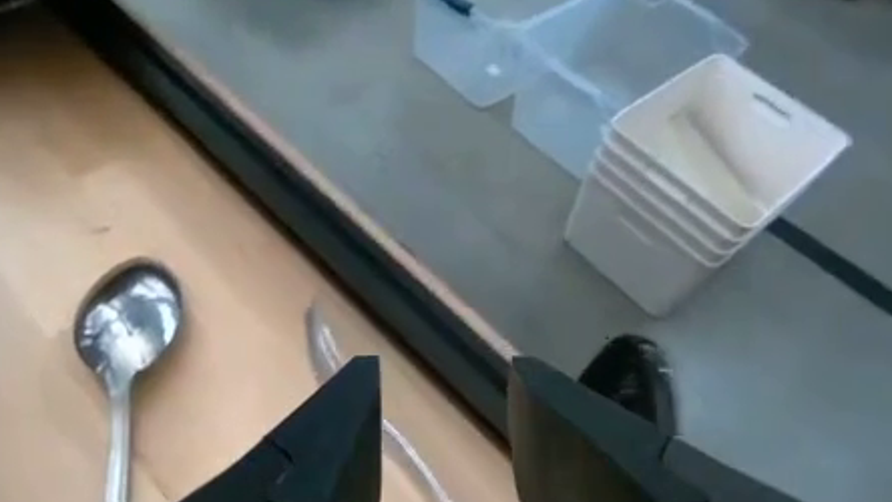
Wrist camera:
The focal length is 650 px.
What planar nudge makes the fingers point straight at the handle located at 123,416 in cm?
Shift 10.3 cm left and 7.2 cm down.
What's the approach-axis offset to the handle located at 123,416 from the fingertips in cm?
Approx. 10.4 cm.
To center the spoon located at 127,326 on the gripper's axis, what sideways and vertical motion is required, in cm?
Shift 10.9 cm left and 5.0 cm down.
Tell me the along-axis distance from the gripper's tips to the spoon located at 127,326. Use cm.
Around 13.3 cm to go.
